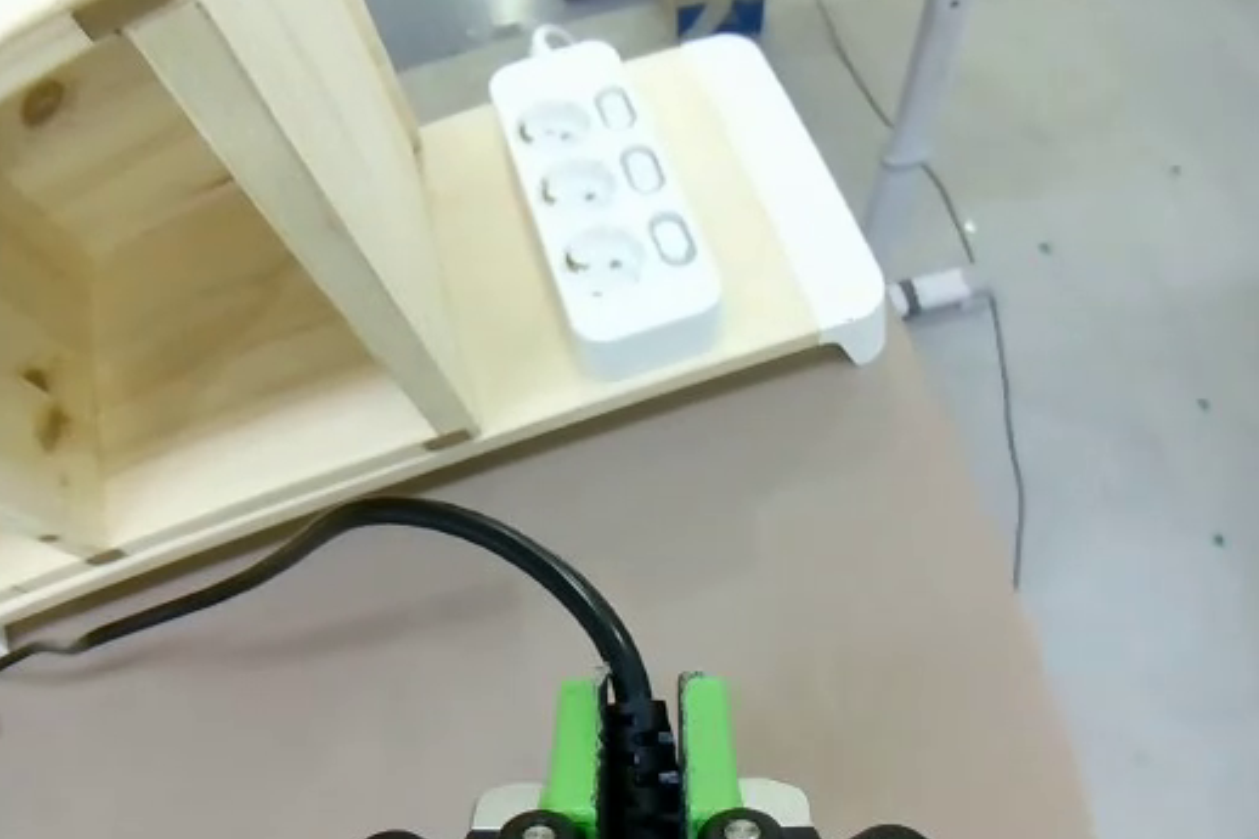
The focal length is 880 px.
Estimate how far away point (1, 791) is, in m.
0.422
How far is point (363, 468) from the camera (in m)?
0.394
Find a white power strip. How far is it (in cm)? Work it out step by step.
Pixel: (628, 256)
Opposite edges: (538, 231), (676, 183)
Apparent size = sqrt((676 - 538)^2 + (231 - 183)^2) = 146 px
True size: about 6.7 cm
Depth = focal length * true size / apparent size = 880 * 6.7 / 146 = 40.4 cm
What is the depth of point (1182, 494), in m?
1.294
